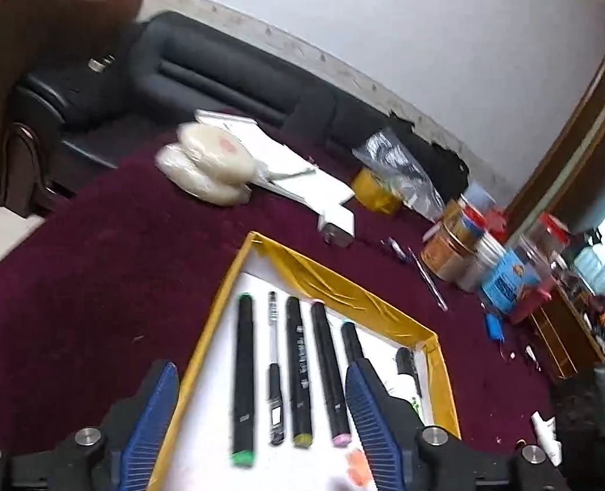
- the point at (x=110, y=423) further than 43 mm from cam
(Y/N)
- Y.
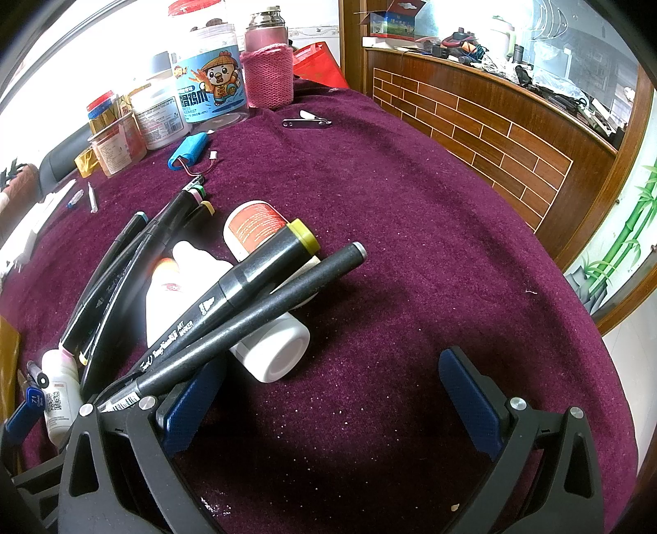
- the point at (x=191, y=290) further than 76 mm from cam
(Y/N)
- Y.
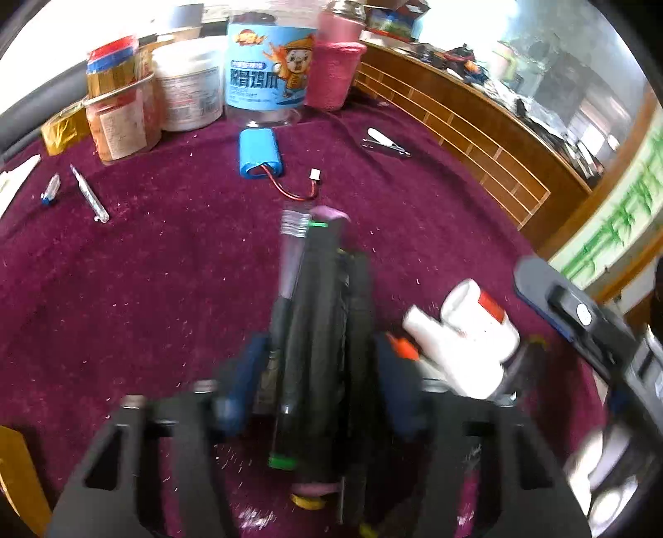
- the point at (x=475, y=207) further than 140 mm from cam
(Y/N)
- Y.
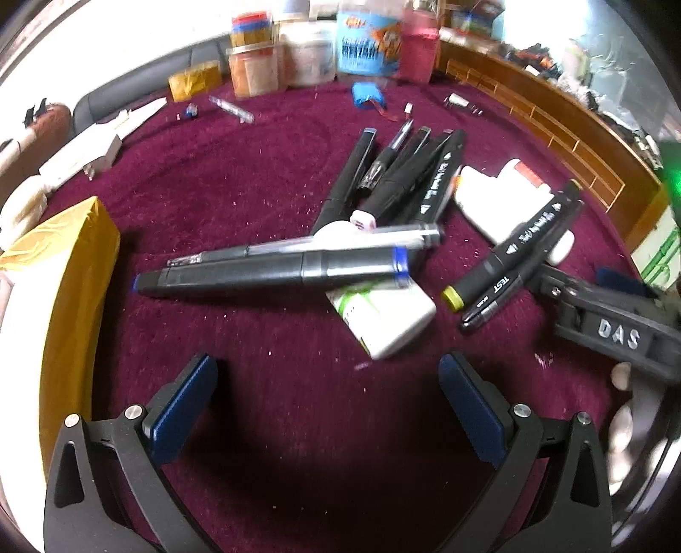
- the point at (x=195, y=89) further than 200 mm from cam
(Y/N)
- Y.
